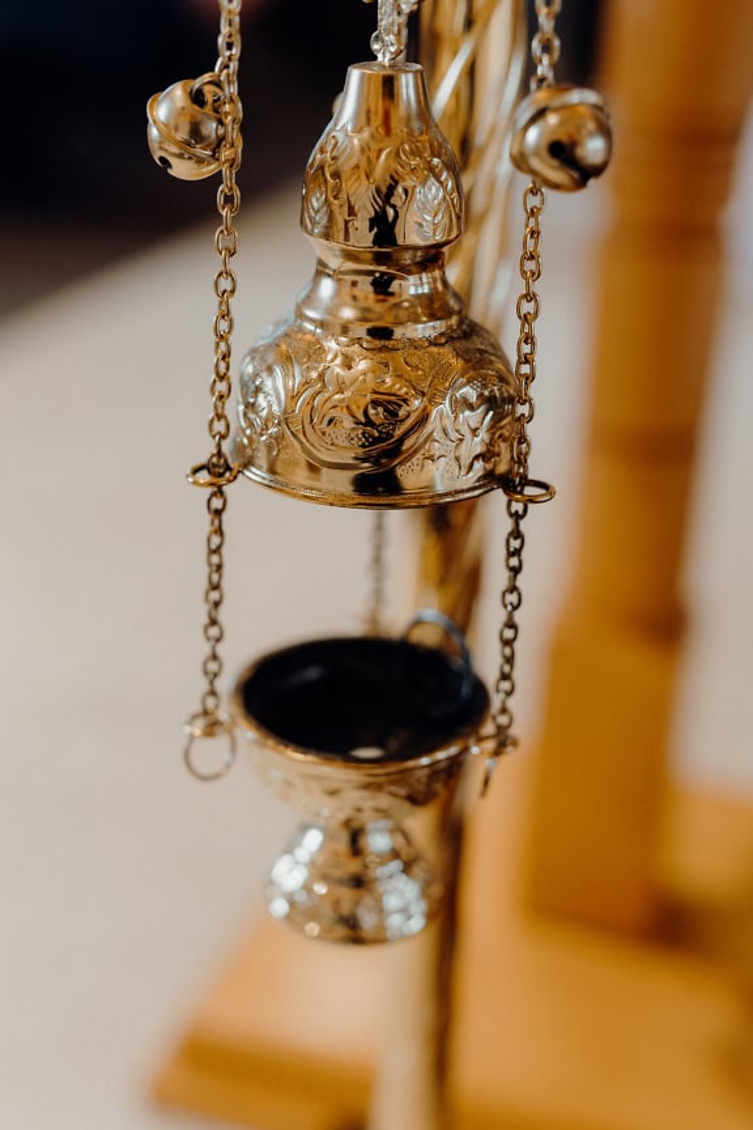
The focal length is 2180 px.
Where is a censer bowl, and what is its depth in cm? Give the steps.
Location: (358, 776)
Edges: (351, 941), (364, 637)
Apparent span = √((364 − 351)² + (941 − 637)²) = 304 px
True span ≈ 8.4 cm
Depth = focal length × true span / apparent span = 2180 × 8.4 / 304 = 60.2 cm
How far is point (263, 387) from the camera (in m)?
0.538
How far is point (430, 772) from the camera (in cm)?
57.1
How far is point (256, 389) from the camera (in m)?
0.540
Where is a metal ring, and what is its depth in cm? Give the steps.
Location: (452, 634)
Edges: (422, 608), (472, 684)
Apparent span = √((472 − 422)² + (684 − 608)²) = 91 px
True span ≈ 2.7 cm
Depth = focal length × true span / apparent span = 2180 × 2.7 / 91 = 64.7 cm
